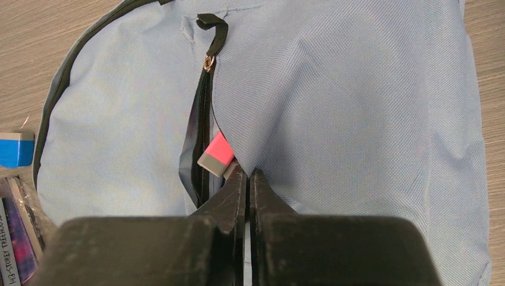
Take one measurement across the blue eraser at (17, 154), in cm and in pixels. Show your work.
Real size: about 5.0 cm
Edges: (17, 132), (17, 167)
Apparent size = 167 - 132 = 35 px
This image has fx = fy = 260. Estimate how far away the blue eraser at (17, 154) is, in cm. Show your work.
Depth = focal length * real size / apparent size = 260 * 5.0 / 35 = 37.1 cm
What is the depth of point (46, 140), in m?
0.275
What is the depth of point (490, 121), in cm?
27.2
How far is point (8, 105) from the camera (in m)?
0.401
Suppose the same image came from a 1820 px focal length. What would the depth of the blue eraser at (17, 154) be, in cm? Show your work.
Depth = focal length * real size / apparent size = 1820 * 5.0 / 35 = 260.0 cm
